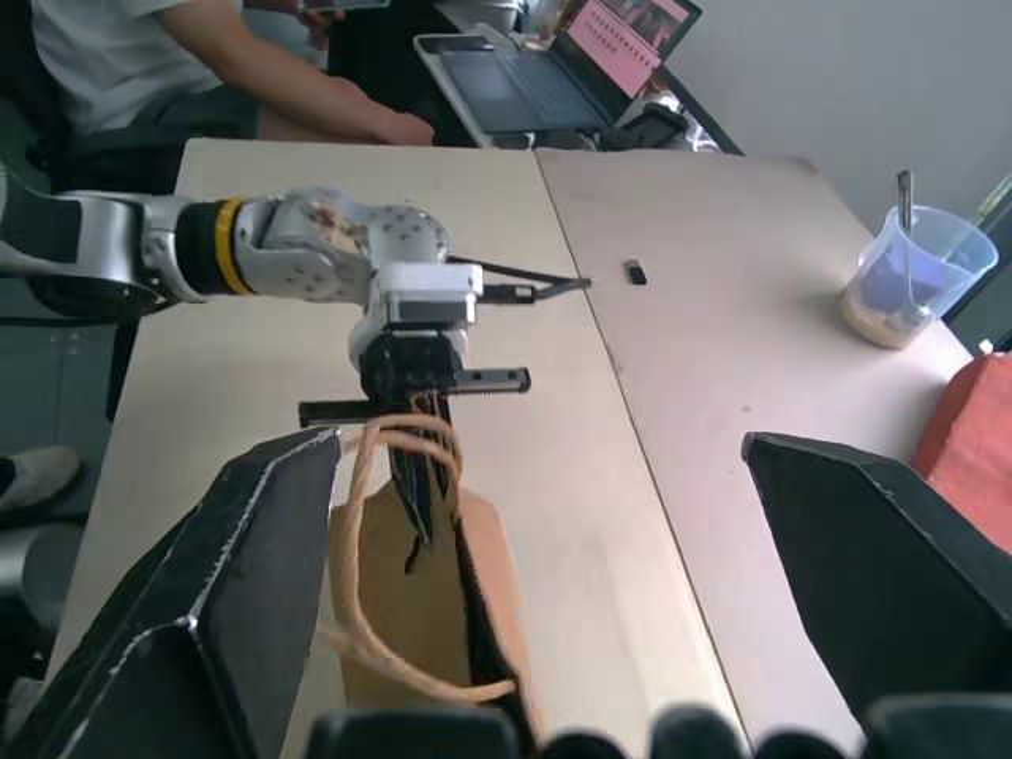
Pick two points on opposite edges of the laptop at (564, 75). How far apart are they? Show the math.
True size ~ 35.6 cm
Opposite edges: (469, 108), (683, 34)
Apparent size = sqrt((683 - 469)**2 + (108 - 34)**2) = 226 px
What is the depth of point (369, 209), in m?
0.36
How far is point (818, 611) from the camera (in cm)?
8.3
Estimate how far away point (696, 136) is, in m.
1.13
